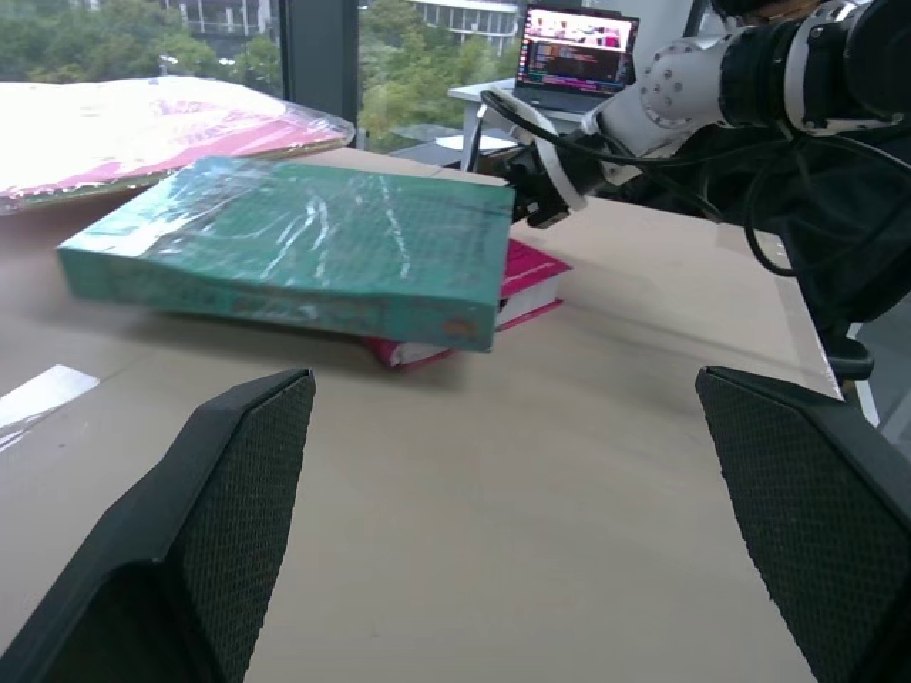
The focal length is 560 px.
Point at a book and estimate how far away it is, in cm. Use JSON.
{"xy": [336, 249], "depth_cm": 33.6}
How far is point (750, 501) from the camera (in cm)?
8.5
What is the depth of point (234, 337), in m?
0.327
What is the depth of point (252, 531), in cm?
7.3
